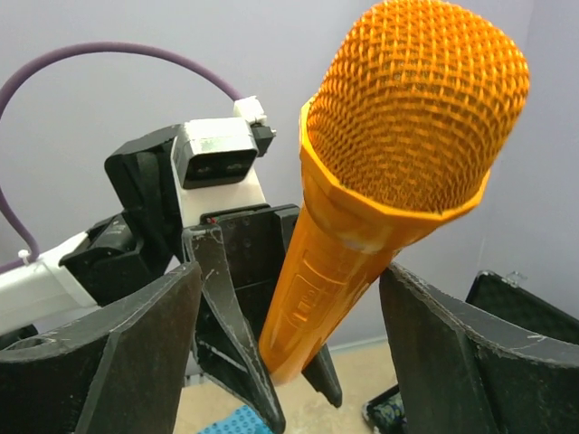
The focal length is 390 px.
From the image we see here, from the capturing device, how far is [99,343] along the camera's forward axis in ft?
0.259

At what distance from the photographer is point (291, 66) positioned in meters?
0.639

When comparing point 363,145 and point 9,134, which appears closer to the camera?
point 363,145

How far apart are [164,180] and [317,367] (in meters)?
0.175

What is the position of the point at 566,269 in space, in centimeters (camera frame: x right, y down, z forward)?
(48.4, 9.3, 67.6)

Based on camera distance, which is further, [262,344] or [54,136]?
[54,136]

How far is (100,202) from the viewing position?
26.55 inches

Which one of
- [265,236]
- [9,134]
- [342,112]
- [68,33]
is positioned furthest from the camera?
[9,134]

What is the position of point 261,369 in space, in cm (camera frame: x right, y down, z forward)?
(-1.6, 8.4, 21.4)

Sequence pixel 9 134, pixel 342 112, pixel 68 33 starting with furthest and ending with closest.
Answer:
1. pixel 9 134
2. pixel 68 33
3. pixel 342 112

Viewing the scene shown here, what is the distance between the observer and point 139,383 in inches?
3.66

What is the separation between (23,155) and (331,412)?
0.706 m

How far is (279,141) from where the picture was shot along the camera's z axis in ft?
2.268

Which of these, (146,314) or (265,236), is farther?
(265,236)

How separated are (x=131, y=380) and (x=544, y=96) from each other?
2.566 feet

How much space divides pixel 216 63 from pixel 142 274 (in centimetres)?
40.5

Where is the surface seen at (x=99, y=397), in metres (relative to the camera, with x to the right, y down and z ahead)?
(-0.037, 0.035, 0.075)

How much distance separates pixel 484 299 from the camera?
0.736m

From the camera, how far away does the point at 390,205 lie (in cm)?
9.8

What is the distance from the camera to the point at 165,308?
111 mm

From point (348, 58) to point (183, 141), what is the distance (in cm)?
15.6

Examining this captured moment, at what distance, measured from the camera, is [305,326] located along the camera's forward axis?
0.555ft

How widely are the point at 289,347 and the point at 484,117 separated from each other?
0.469 feet
